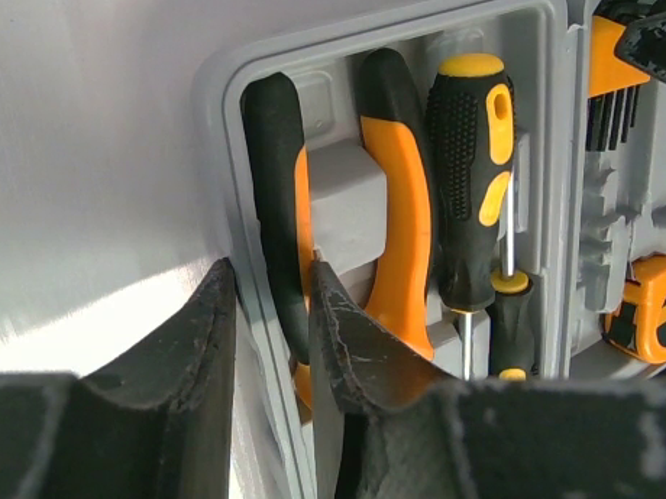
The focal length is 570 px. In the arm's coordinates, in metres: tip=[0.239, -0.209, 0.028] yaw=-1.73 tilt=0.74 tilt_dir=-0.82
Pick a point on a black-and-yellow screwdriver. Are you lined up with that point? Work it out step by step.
Black-and-yellow screwdriver: at (471, 110)
Where the gripper would land if it went straight down: (272, 275)
Error right in the image: about 0.053 m
Error up in the image: about 0.041 m
Image right, in the arm's axes = (cos(yaw), sin(yaw)) = (cos(-1.73), sin(-1.73)) = (-0.159, -0.987)
Image up, in the arm's axes = (-sin(yaw), cos(yaw)) = (0.987, -0.159)
Move = error right * image right + error up * image up = 0.053 * (-0.159, -0.987) + 0.041 * (0.987, -0.159) = (0.032, -0.059) m
New position = tip + move = (0.239, -0.209) + (0.032, -0.059) = (0.271, -0.268) m
Length of the move = sqrt(0.032^2 + (-0.059)^2) = 0.067 m
Lined up (within 0.02 m)? 0.067 >= 0.02, so no
